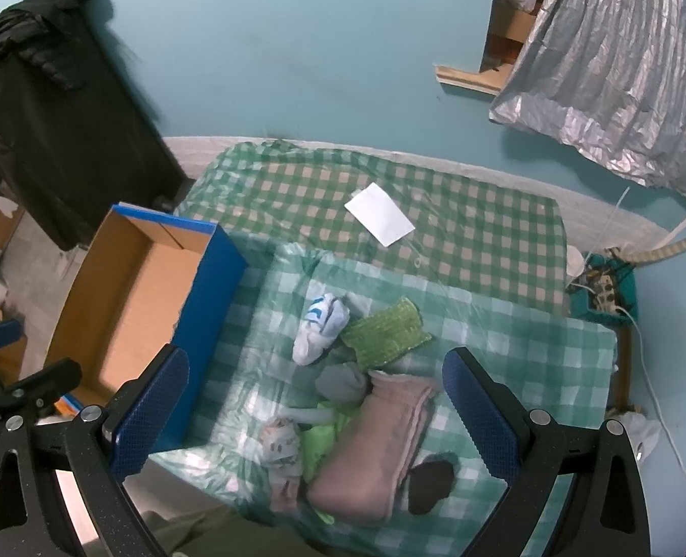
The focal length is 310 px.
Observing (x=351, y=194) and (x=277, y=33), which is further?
(x=351, y=194)

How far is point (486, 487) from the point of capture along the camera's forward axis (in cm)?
31.5

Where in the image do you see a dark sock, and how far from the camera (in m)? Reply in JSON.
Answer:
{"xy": [431, 483], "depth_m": 0.297}

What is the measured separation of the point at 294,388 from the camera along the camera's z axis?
387mm

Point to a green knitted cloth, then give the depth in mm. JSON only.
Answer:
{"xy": [385, 333], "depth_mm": 392}

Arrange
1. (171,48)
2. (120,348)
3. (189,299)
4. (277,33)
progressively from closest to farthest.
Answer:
(189,299)
(120,348)
(277,33)
(171,48)

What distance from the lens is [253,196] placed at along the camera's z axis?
938mm

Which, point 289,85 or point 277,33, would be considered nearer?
point 277,33

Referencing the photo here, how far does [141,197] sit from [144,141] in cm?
22.6

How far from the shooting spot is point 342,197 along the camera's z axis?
2.977 feet

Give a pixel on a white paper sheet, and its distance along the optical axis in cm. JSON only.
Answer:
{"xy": [380, 213], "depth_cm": 85.8}

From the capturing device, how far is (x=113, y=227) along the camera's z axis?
405 millimetres

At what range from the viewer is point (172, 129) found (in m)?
0.972

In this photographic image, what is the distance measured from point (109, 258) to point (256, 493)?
426 millimetres

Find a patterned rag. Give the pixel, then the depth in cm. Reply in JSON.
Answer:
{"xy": [283, 450], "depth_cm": 31.0}

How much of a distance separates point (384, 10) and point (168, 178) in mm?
1083

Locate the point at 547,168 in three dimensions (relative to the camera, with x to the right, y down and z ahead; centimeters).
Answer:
(62.9, -31.8, 75.7)

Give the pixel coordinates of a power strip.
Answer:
[604, 289]

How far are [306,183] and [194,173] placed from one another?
63.9cm

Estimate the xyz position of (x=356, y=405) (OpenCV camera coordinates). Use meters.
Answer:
(0.018, 0.154, 0.357)

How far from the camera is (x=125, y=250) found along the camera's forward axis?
445mm

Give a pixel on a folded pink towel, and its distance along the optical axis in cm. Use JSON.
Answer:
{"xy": [371, 450], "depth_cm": 30.6}

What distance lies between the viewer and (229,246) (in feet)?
1.306
